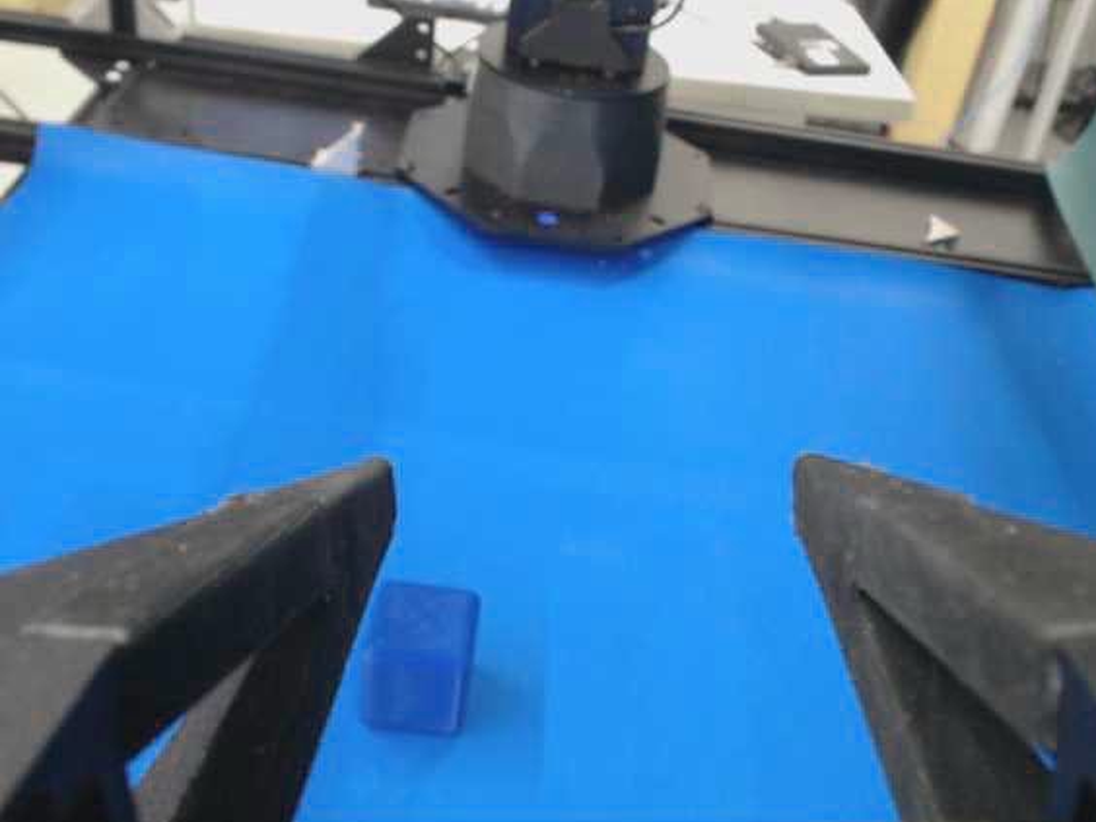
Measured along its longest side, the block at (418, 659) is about six centimetres.
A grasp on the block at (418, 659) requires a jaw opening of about four centimetres.
